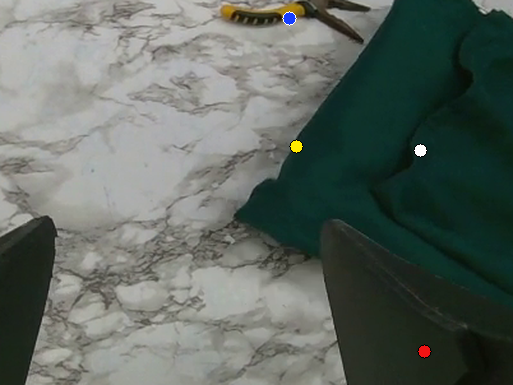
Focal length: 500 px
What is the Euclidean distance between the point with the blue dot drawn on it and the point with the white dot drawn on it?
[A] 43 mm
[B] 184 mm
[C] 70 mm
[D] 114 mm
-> B
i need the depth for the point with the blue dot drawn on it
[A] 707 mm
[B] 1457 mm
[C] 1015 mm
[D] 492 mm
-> D
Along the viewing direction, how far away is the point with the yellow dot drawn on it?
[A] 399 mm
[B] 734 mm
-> A
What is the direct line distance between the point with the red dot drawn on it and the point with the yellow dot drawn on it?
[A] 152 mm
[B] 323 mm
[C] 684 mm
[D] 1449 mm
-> B
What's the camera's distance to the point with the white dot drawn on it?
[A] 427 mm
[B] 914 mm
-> A
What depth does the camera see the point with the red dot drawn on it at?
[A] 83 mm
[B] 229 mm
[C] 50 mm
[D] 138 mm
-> A
